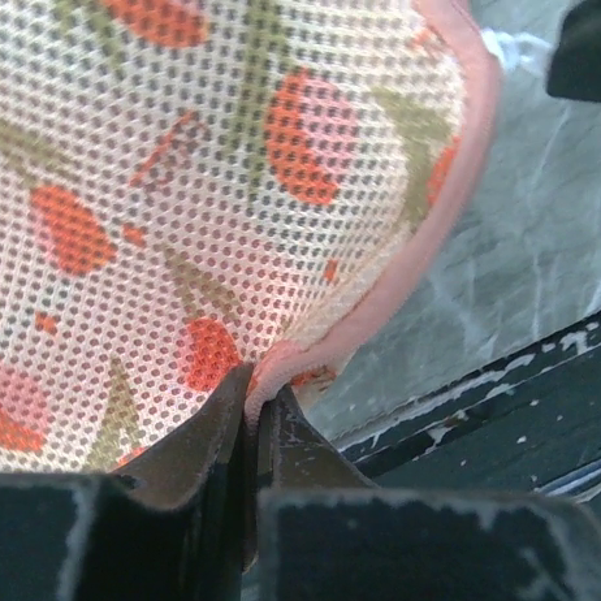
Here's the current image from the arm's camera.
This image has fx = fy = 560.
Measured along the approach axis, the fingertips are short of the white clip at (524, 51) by 9.1 cm.
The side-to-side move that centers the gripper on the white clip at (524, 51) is 7.9 cm right.
